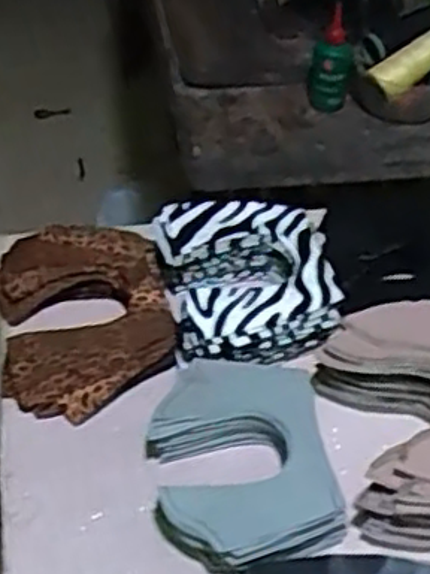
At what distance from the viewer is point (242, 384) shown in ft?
2.127

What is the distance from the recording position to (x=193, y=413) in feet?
2.089

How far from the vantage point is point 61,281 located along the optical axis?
75.5 cm

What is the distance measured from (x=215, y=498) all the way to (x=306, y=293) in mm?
197

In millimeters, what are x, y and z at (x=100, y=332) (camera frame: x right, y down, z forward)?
(-90, 36, 711)

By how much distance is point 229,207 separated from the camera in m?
0.765

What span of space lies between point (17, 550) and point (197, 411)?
15.1 cm

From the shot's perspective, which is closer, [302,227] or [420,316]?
[420,316]

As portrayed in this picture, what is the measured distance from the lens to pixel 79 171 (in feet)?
6.826

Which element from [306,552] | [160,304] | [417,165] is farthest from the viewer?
[417,165]

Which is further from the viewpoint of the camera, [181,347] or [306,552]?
[181,347]

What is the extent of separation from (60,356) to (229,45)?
1.650 ft

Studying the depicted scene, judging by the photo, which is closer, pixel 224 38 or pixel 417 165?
pixel 417 165

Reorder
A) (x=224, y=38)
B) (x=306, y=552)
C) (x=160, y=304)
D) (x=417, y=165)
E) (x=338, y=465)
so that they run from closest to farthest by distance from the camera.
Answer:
(x=306, y=552) → (x=338, y=465) → (x=160, y=304) → (x=417, y=165) → (x=224, y=38)

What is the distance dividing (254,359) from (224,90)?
16.65 inches

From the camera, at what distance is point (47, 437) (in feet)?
2.188

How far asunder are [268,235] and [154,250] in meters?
0.098

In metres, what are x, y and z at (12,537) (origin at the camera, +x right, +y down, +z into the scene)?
(-0.134, 0.167, 0.601)

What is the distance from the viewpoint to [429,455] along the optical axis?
585 millimetres

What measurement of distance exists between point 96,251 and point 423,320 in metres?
0.282

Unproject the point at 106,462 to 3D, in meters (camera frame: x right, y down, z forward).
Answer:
(-0.079, 0.128, 0.654)

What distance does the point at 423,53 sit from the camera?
3.137 ft

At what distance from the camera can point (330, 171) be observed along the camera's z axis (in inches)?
36.23
